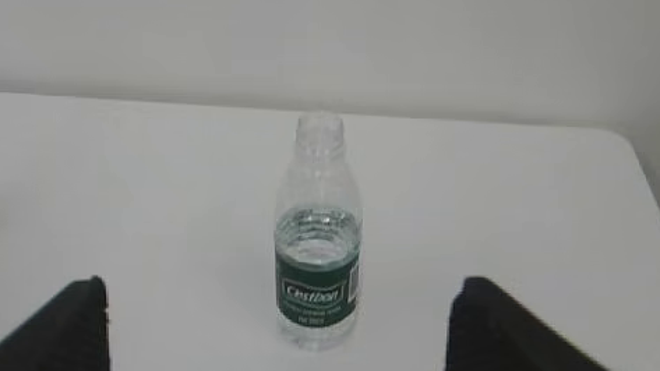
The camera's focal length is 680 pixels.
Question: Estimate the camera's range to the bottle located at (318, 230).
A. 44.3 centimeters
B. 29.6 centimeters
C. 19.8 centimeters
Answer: A.

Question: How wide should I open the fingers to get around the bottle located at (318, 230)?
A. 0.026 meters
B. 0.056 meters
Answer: B.

